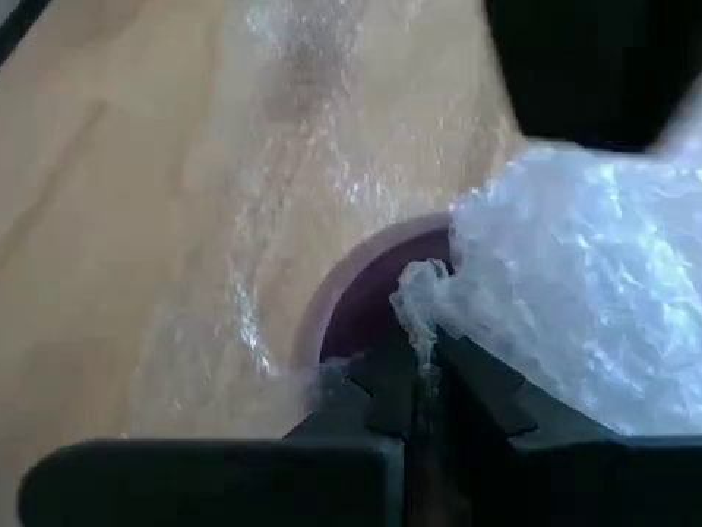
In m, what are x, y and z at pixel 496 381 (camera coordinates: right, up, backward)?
(0.023, -0.018, -0.072)

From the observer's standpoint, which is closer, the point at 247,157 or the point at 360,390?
the point at 360,390

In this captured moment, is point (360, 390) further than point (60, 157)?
No

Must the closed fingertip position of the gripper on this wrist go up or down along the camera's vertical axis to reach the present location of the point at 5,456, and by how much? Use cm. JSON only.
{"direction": "down", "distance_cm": 4.2}

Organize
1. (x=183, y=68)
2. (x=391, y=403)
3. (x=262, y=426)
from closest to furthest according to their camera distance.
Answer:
(x=391, y=403)
(x=262, y=426)
(x=183, y=68)

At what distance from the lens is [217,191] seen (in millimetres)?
192

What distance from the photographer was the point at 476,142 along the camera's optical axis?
0.188m

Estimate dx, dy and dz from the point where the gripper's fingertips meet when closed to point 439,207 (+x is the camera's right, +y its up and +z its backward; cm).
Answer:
(1.5, 4.0, -7.0)

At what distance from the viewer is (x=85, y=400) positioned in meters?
0.163

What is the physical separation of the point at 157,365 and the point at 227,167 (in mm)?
81

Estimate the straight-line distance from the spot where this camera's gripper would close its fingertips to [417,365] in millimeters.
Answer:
27

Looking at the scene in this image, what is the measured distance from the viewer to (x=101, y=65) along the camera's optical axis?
224 mm

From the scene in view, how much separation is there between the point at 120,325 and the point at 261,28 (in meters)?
0.146

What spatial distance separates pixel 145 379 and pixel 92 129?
0.115 m

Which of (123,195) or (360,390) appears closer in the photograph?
(360,390)

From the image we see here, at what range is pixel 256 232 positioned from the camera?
182 mm

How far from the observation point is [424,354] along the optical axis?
3.48 inches

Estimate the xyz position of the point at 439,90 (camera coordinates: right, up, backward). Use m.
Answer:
(0.038, 0.074, -0.200)

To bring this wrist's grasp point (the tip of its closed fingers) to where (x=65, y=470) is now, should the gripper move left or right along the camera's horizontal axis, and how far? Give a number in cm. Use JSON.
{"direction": "left", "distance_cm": 3.9}

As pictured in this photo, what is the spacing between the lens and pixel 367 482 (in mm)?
34

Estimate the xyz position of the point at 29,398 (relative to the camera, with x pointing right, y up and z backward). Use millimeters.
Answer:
(-107, -45, -166)

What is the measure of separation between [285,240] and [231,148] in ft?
0.164

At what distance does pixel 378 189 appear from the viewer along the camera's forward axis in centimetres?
18.4

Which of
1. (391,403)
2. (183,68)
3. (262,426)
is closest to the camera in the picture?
(391,403)

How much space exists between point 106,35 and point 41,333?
0.467 feet

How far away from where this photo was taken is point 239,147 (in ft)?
0.652
